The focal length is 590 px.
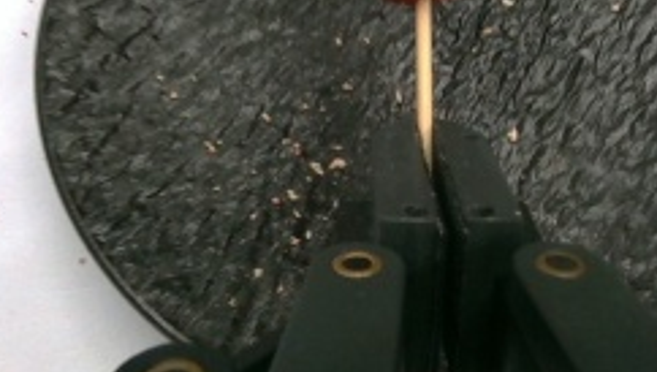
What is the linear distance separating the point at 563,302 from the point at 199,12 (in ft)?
0.46

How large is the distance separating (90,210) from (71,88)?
1.34 inches

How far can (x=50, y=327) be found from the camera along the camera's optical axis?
155 millimetres

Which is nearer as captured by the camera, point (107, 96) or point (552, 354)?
point (552, 354)

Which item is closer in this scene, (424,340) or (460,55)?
(424,340)

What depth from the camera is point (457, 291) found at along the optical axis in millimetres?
80

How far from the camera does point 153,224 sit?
5.69 inches

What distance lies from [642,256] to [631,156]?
30mm

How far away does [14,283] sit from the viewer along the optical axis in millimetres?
158

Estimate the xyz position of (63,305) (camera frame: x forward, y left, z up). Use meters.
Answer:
(0.157, 0.067, -0.030)

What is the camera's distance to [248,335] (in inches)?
5.34

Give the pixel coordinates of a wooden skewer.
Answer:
[422,77]

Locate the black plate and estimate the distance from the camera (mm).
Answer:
(142, 69), 161 mm

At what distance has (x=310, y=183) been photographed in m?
0.16

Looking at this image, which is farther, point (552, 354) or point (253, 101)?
point (253, 101)

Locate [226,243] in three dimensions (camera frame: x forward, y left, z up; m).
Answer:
(0.147, 0.024, -0.014)

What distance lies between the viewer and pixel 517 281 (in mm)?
70

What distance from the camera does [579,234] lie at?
154 millimetres
